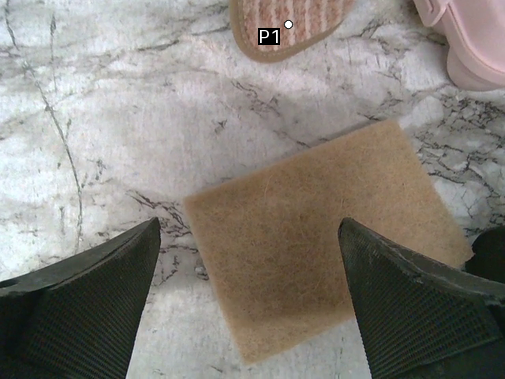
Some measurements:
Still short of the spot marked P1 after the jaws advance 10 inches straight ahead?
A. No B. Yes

A

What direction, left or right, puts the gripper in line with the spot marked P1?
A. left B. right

B

